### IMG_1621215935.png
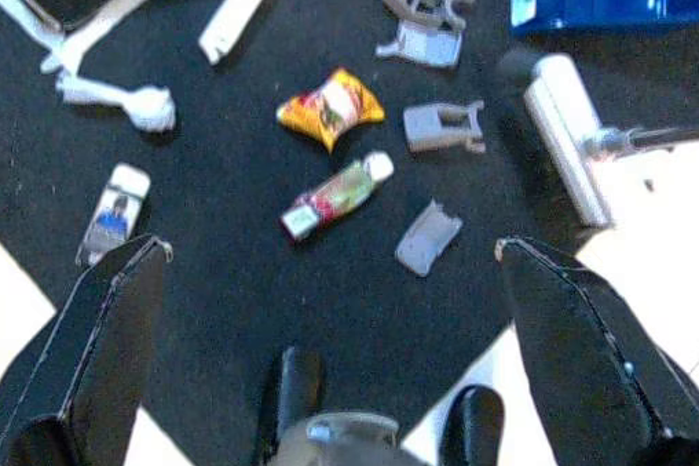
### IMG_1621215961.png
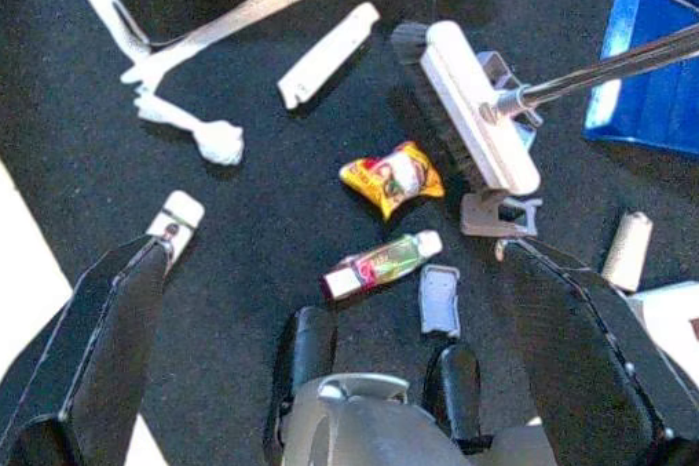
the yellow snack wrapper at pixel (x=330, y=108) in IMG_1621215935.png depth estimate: 0.672 meters
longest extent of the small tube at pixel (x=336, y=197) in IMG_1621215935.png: 0.159 meters
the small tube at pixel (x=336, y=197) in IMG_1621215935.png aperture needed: 0.049 meters
